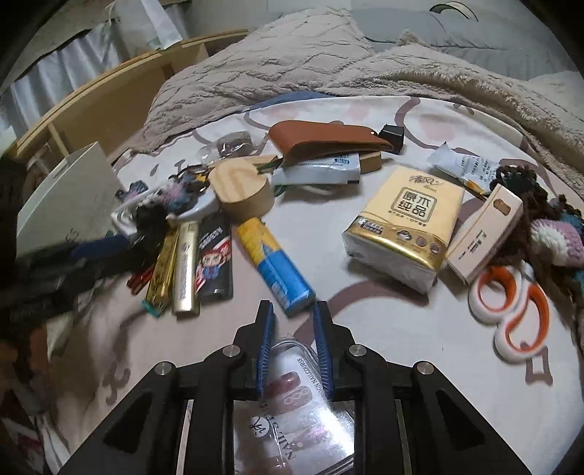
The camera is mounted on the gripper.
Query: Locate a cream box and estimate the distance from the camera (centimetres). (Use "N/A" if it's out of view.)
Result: (485, 234), 8.3 centimetres
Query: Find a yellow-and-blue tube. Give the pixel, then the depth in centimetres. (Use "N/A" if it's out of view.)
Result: (274, 265), 13.1 centimetres
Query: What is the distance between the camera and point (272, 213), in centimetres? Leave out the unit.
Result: 17.5
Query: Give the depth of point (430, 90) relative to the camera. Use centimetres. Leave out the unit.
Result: 21.8
